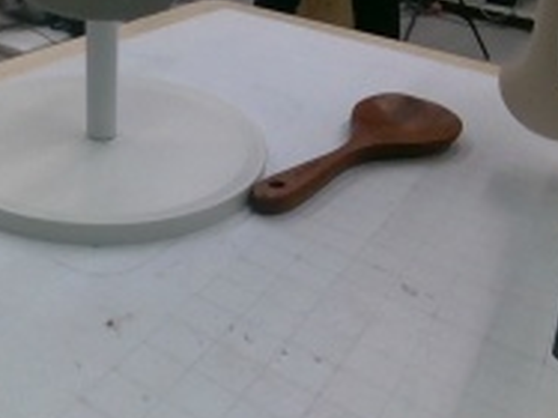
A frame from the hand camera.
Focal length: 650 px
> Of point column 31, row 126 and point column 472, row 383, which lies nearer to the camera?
point column 472, row 383
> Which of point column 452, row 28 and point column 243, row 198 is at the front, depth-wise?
point column 243, row 198
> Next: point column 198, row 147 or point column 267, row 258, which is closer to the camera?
point column 267, row 258
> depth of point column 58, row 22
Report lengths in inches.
approximately 95.8 inches
